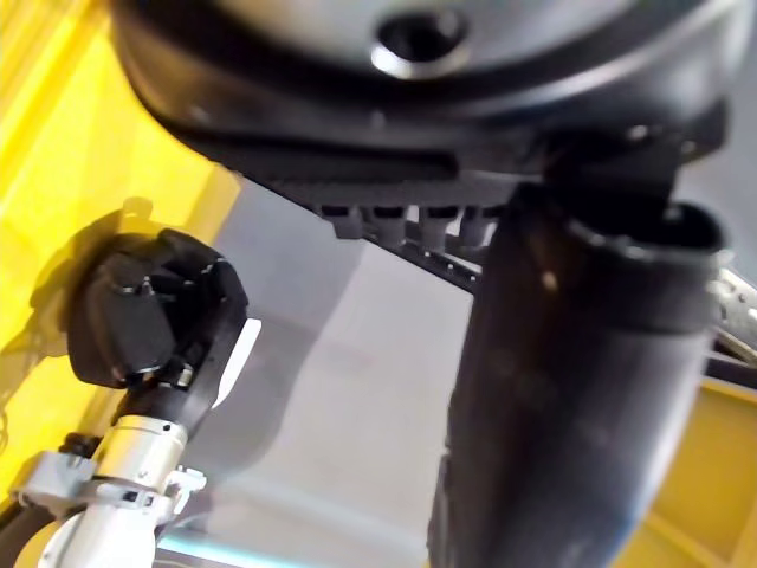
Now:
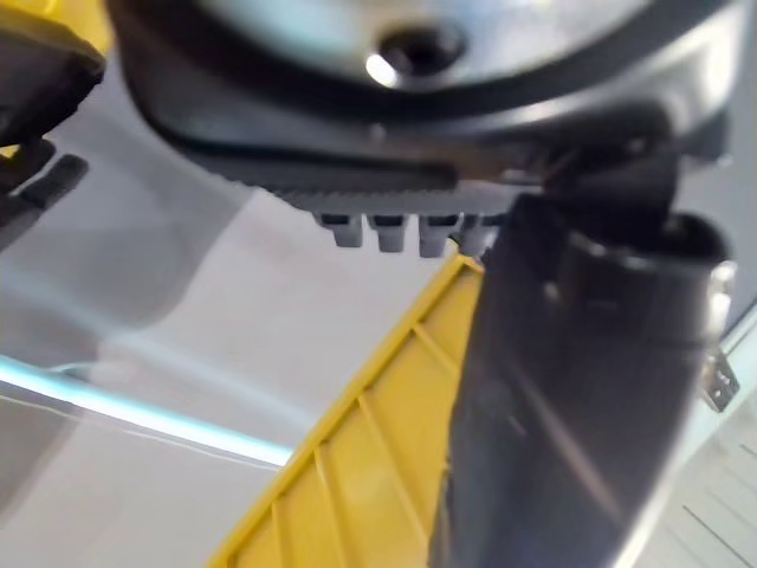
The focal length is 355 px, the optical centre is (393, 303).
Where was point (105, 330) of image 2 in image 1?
[217, 474]
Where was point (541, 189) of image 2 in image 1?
on the gripper
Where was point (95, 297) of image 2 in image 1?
[207, 445]
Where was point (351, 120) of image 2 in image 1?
on the gripper
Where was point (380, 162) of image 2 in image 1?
on the gripper
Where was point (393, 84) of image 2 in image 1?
moved
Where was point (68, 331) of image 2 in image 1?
hidden
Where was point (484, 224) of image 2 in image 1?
on the gripper
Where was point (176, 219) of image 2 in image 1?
[267, 359]
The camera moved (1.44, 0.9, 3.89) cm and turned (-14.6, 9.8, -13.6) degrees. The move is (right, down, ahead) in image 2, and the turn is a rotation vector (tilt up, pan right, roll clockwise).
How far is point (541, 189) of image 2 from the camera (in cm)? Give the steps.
In image 1: it moves with the camera, so can't triangulate
Depth ≈ 5.2 cm
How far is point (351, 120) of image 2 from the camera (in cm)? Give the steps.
In image 1: it moves with the camera, so can't triangulate
Depth ≈ 4.8 cm
